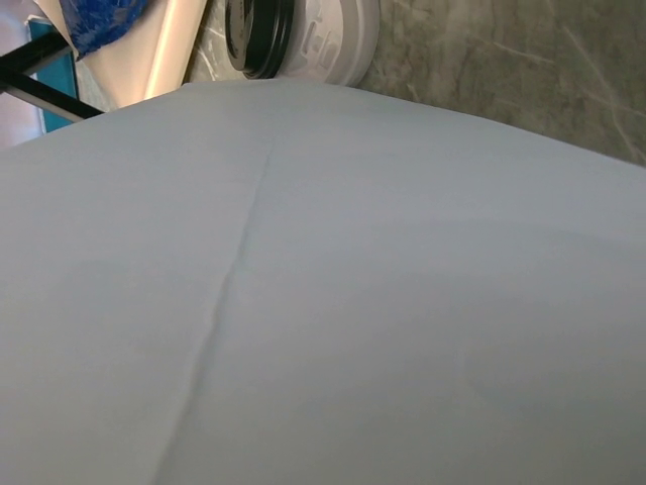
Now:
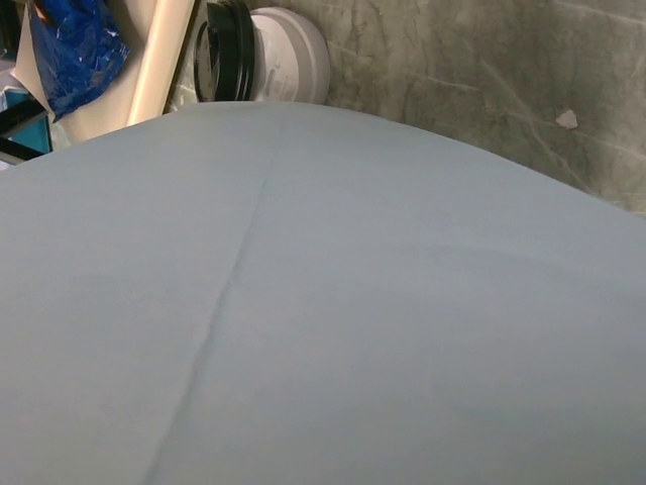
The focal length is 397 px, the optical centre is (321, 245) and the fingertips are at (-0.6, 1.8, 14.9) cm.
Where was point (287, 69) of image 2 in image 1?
[330, 23]
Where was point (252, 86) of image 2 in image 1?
[289, 41]
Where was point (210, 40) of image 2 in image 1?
out of view
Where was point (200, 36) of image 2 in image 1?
out of view
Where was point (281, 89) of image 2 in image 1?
[321, 46]
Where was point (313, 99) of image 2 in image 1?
[357, 59]
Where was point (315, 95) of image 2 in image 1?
[360, 54]
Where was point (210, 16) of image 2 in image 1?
out of view
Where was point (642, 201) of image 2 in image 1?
out of view
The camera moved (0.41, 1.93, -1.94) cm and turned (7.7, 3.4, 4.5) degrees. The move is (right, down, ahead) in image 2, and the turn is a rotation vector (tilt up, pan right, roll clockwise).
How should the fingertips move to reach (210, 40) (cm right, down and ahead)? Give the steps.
Same point in image 1: out of view, so can't triangulate
Estimated depth ≈ 27.6 cm
Right of the camera ≈ -7.8 cm
Down from the camera ≈ -14.4 cm
Offset = (right, down, depth) − fingertips = (-7.8, -14.4, 27.6) − (-0.6, 1.8, 14.9) = (-7.2, -16.2, 12.7) cm
Between the fingers? no
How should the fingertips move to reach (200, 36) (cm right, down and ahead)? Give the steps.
Same point in image 1: out of view, so can't triangulate
Estimated depth ≈ 30.3 cm
Right of the camera ≈ -9.4 cm
Down from the camera ≈ -16.1 cm
Offset = (right, down, depth) − fingertips = (-9.4, -16.1, 30.3) − (-0.6, 1.8, 14.9) = (-8.8, -17.9, 15.4) cm
Between the fingers? no
